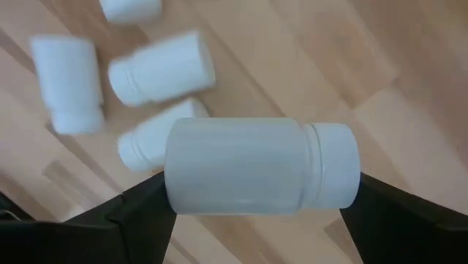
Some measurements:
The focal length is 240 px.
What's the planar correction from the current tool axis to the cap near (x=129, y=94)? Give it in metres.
Left: 0.088m; up: 0.022m
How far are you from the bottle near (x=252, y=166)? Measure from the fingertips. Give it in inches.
1.1in
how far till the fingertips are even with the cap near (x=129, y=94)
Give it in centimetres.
7.5cm
